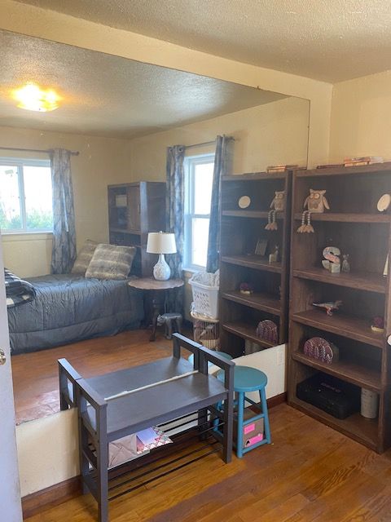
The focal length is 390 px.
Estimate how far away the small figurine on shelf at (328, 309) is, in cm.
266.2
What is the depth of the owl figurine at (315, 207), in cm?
253.5
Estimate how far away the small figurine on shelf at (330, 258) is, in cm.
260.0
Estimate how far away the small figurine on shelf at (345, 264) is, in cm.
257.8
